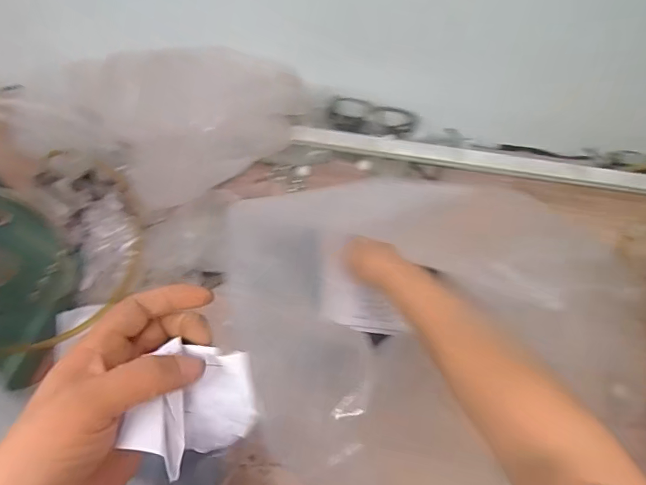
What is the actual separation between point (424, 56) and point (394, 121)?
0.453ft

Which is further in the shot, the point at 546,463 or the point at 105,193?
the point at 105,193

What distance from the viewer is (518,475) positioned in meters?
0.295

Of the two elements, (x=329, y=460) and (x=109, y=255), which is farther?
(x=109, y=255)

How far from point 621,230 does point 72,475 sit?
0.962 m

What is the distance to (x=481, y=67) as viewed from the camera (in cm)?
82.0

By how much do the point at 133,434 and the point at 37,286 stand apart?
56.9cm

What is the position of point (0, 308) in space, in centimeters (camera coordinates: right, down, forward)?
(-45.0, 9.3, 60.4)

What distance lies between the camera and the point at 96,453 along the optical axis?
206mm

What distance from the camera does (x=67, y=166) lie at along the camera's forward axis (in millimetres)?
800

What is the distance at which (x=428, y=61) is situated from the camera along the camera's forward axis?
2.721 ft

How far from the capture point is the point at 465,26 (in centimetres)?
79.5

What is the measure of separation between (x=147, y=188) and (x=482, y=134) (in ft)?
2.100

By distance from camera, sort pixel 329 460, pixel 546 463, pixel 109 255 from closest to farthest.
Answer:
pixel 546 463
pixel 329 460
pixel 109 255

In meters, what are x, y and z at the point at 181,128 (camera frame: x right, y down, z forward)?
(-0.173, -0.140, 0.531)

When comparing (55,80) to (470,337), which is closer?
(470,337)

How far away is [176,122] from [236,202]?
0.307m

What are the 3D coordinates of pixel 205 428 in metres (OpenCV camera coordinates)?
(-0.068, 0.108, 0.250)

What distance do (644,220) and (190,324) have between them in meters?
0.900

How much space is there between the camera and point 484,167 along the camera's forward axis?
0.812 m

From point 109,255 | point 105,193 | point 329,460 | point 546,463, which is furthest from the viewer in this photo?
point 105,193

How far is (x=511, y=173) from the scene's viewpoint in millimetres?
826

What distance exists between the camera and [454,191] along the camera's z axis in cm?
85.5
